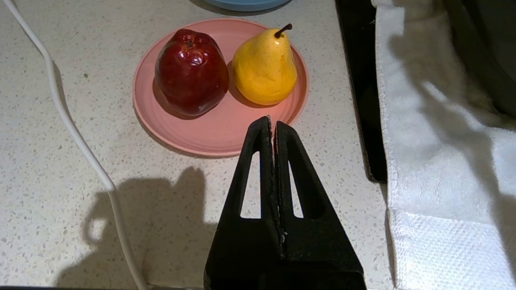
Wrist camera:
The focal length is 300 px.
distance from the pink plate at pixel [216, 133] to the white towel at pixel [442, 170] is roughly 0.23 metres
The breadth of the apple at pixel [191, 70] is about 0.07 metres.
